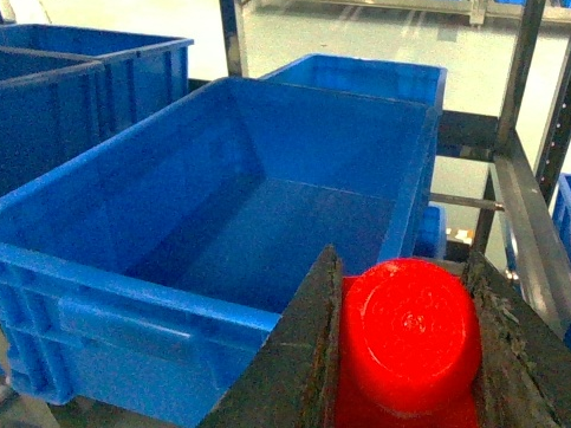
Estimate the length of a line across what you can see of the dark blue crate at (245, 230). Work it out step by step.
Real size ≈ 48.8 cm
Endpoints: (11, 359), (435, 126)
Size in the image = sqrt((435 - 11)^2 + (359 - 126)^2) = 484 px
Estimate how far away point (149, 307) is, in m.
0.313
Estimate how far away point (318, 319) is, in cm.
7.3
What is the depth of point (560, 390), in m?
0.064
